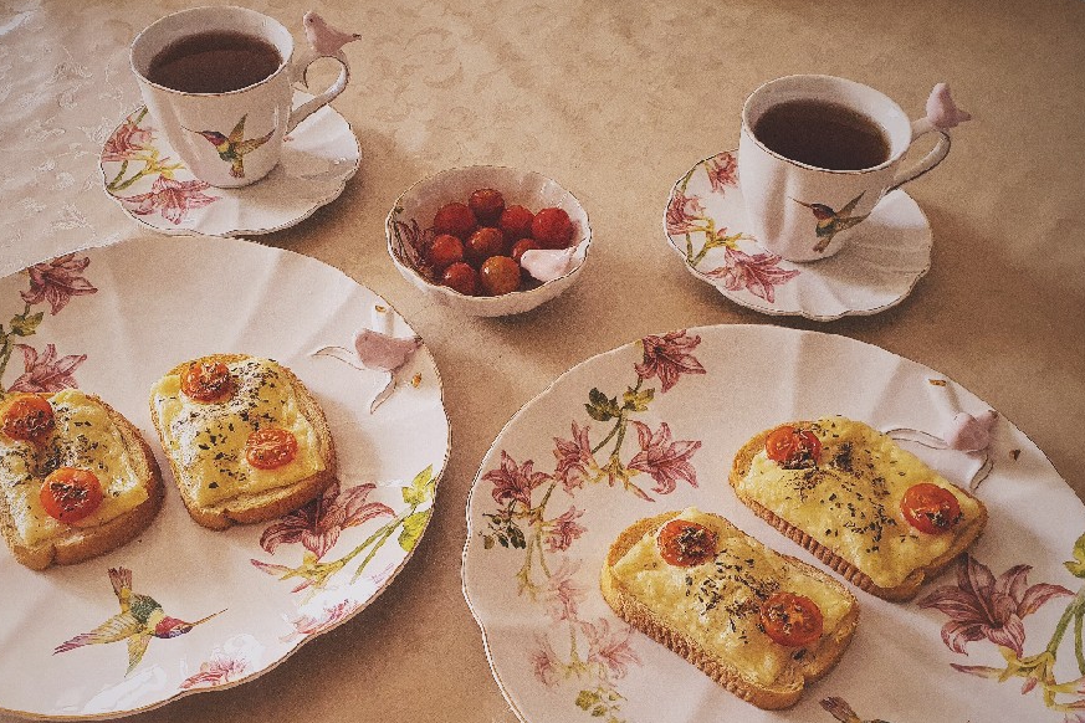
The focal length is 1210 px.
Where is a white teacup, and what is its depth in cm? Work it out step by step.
Position in the image: (829, 159)
Edges: (746, 203), (950, 95)
Size in the image = √((950 - 746)² + (203 - 95)²) = 231 px
True size ≈ 11.1 cm
Depth = focal length · true size / size in the image = 1210 · 11.1 / 231 = 58.1 cm
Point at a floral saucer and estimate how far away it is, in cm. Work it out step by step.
Position in the image: (777, 277)
Edges: (664, 224), (922, 275)
Size in the image = √((922 - 664)² + (275 - 224)²) = 263 px
True size ≈ 13.1 cm
Depth = focal length · true size / size in the image = 1210 · 13.1 / 263 = 60.3 cm
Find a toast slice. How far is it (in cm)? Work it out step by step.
Position in the image: (728, 608)
Edges: (608, 554), (839, 656)
Size in the image = √((839 - 608)² + (656 - 554)²) = 253 px
True size ≈ 9.8 cm
Depth = focal length · true size / size in the image = 1210 · 9.8 / 253 = 46.9 cm
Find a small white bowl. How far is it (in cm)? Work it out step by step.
Position in the image: (457, 190)
Edges: (385, 225), (589, 239)
Size in the image = √((589 - 385)² + (239 - 225)²) = 204 px
True size ≈ 10.2 cm
Depth = focal length · true size / size in the image = 1210 · 10.2 / 204 = 60.5 cm
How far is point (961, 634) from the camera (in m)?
0.476
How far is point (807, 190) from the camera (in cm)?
56.7
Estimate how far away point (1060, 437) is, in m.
0.555
